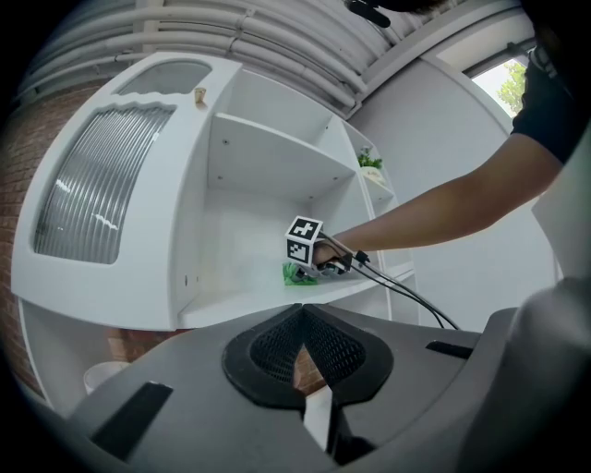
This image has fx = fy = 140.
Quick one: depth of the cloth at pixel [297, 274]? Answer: Around 37.5 centimeters.
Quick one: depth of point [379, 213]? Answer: Around 58.6 centimeters.
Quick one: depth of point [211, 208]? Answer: Around 36.5 centimeters.
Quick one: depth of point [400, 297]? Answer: Around 47.6 centimeters.
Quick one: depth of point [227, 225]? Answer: Around 37.9 centimeters.
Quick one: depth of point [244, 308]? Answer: Around 15.5 centimeters.
